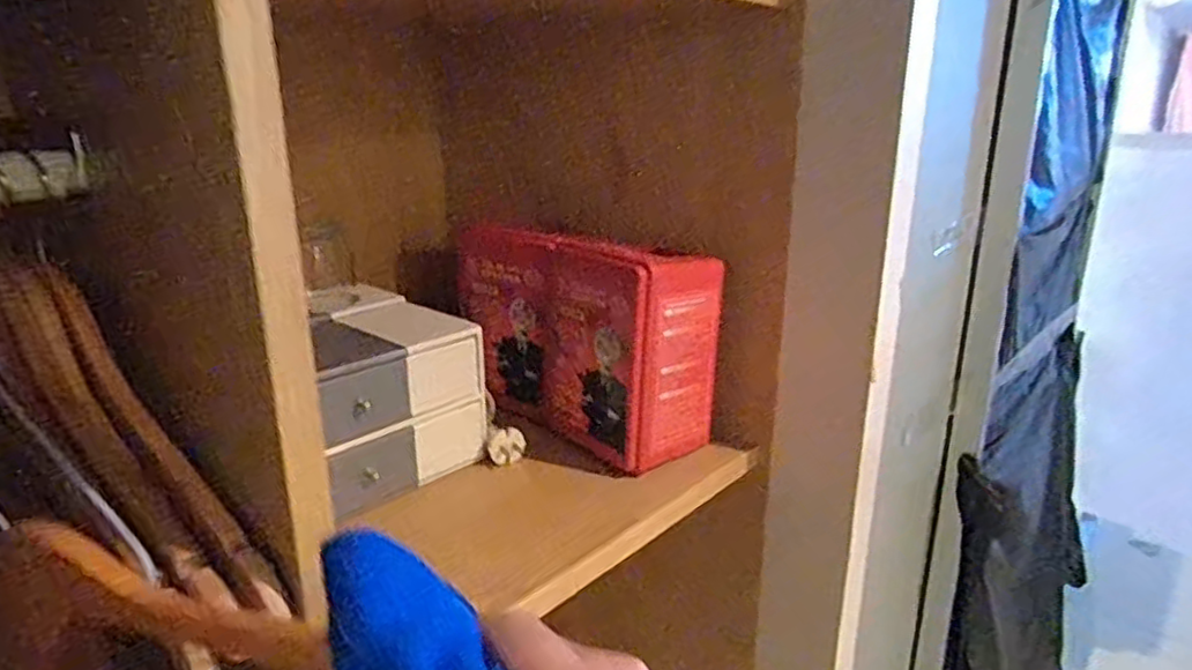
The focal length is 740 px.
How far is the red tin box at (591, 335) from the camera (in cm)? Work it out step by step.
Edges: (457, 289), (723, 289)
True size ≈ 26.0 cm
Size in the image = 723 - 457 = 266 px
Depth = focal length × true size / size in the image = 740 × 26.0 / 266 = 72.3 cm
